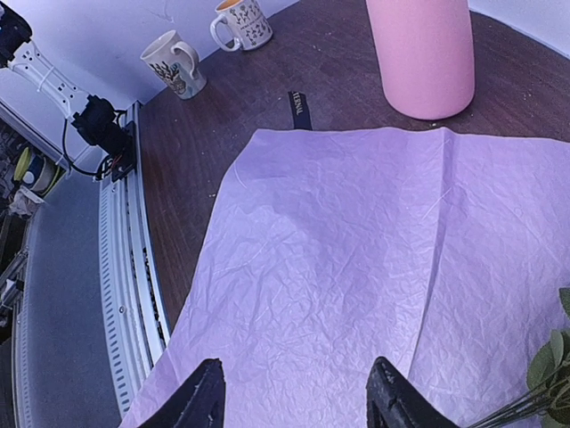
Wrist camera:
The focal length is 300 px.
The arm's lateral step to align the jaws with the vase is 12.4 centimeters right.
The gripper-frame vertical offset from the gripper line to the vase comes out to 14.6 centimeters up.
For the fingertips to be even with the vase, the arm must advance 22.1 centimeters.
